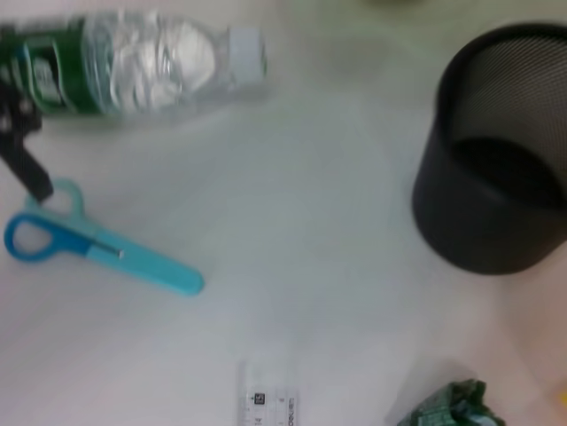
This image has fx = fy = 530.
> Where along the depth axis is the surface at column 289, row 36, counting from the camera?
35.5 cm
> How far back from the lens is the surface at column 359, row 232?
30.1 cm
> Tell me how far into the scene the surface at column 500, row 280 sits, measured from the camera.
28.3 cm
